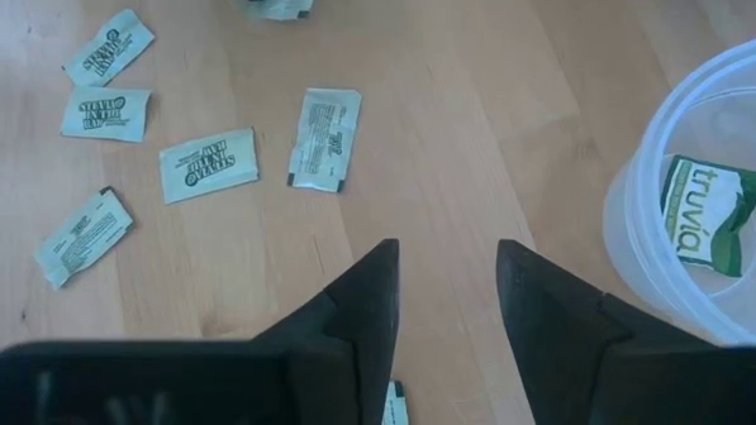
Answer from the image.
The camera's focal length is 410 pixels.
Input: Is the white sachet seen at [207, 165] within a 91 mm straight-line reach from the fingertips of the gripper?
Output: Nope.
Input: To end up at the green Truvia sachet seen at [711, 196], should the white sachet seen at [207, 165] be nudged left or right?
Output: right
